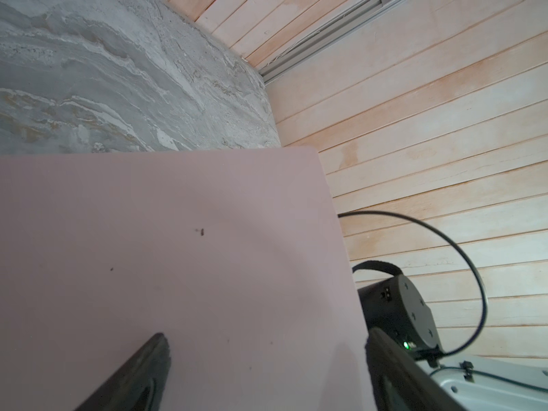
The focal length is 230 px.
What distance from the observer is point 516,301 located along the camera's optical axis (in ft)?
1.863

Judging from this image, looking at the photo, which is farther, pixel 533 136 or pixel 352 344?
pixel 533 136

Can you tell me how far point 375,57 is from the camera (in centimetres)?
61.3

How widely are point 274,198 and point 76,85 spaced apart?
0.238 metres

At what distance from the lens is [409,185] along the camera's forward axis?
2.054 ft

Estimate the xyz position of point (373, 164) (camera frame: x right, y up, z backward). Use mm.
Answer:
(275, 104, -654)

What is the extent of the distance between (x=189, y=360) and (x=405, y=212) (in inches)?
26.55

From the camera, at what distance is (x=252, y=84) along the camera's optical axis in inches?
23.45

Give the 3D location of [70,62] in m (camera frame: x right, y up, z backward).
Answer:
(-0.200, 0.132, -0.223)

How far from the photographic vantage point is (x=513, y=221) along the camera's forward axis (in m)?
0.552

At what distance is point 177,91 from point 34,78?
17.4 cm

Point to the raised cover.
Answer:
[158,231]

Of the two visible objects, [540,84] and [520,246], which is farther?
[520,246]

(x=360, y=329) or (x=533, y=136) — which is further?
(x=533, y=136)

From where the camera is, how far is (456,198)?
1.930ft

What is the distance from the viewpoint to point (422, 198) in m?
0.618

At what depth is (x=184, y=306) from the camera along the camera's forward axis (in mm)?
97

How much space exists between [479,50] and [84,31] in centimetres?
73.1
